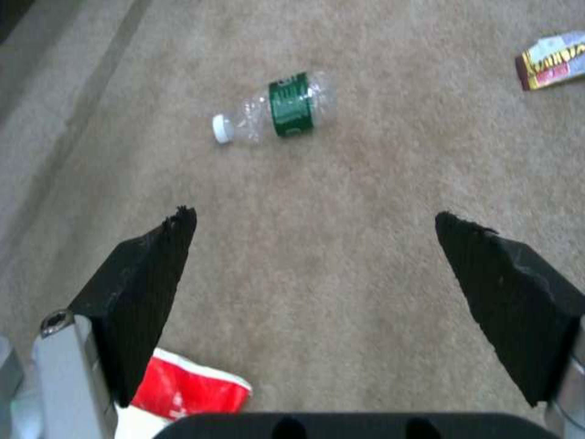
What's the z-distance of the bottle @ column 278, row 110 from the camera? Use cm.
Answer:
About 40.7 centimeters from the camera.
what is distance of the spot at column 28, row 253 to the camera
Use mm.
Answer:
Around 432 millimeters.
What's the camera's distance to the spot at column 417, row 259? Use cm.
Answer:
34.9 centimeters.
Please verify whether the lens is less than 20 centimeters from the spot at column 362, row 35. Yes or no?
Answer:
No.
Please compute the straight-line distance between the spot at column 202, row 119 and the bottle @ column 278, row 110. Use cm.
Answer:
About 15.6 centimeters apart.
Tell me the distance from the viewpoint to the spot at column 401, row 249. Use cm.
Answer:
Maybe 35.7 centimeters.
